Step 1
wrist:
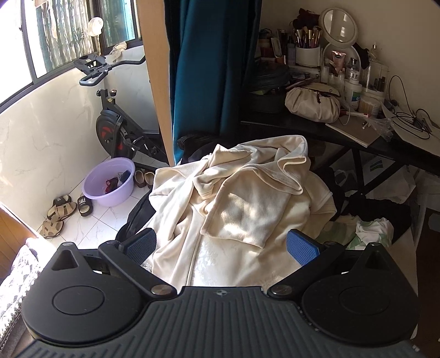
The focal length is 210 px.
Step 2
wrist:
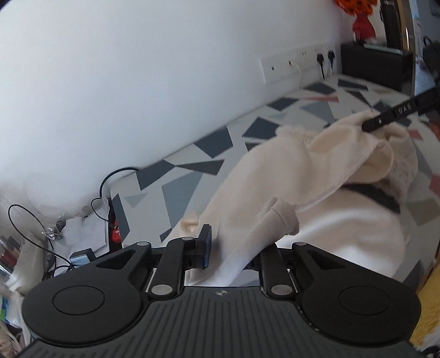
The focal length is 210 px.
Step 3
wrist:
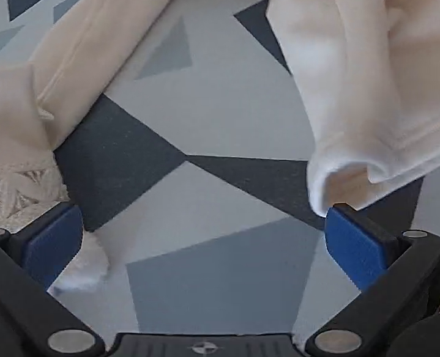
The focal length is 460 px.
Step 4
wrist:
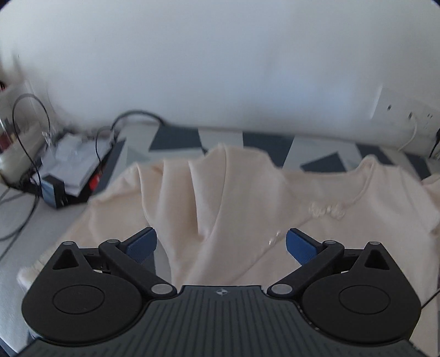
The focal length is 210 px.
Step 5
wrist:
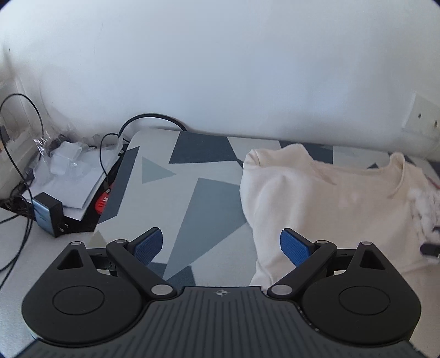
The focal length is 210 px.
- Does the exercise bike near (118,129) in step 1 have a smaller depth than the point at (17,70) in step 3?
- nope
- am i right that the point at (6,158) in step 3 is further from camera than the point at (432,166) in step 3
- yep
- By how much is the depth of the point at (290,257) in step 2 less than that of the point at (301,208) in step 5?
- 0.132 m
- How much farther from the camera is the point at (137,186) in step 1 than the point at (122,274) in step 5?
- 1.418 m
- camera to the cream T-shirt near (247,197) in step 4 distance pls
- 0.280 m
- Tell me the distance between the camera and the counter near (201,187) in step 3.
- 0.253 m
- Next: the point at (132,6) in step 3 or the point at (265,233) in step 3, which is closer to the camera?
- the point at (265,233) in step 3
